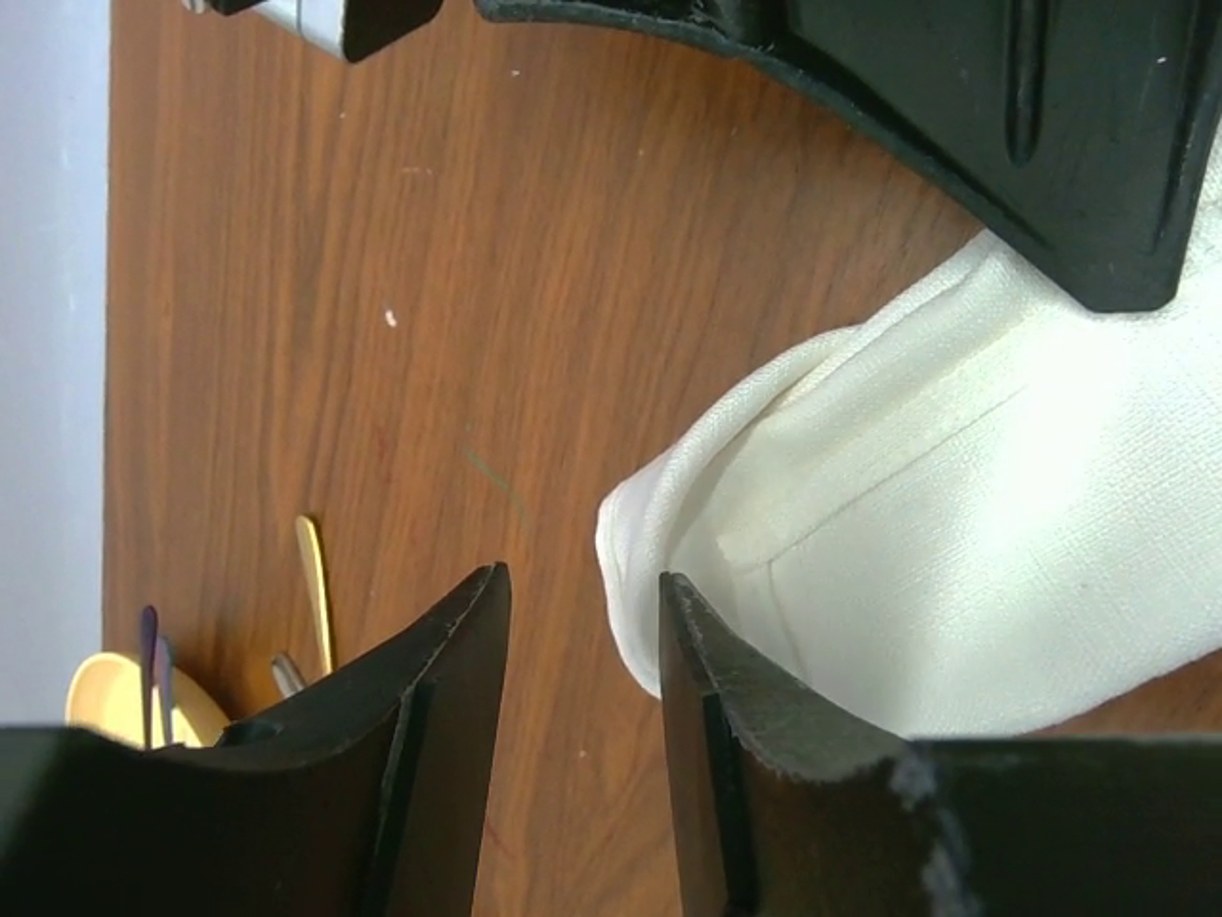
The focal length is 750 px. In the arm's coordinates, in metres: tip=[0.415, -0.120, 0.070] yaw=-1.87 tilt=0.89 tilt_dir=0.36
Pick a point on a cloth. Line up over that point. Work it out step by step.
Cloth: at (948, 511)
Going straight down, the gripper lands at: (674, 548)
Error right in the picture ≈ 0.057 m
Error up in the picture ≈ 0.015 m
Picture right, in the arm's axes = (cos(yaw), sin(yaw)) = (cos(-1.87), sin(-1.87)) = (-0.295, -0.956)
Picture up, in the arm's axes = (-sin(yaw), cos(yaw)) = (0.956, -0.295)
Move = error right * picture right + error up * picture up = 0.057 * (-0.295, -0.956) + 0.015 * (0.956, -0.295) = (-0.002, -0.059) m
New position = tip + move = (0.415, -0.120) + (-0.002, -0.059) = (0.413, -0.179) m
Distance to move = sqrt((-0.002)^2 + (-0.059)^2) = 0.059 m
Lined up to begin with (within 0.02 m)? 0.059 >= 0.02, so no
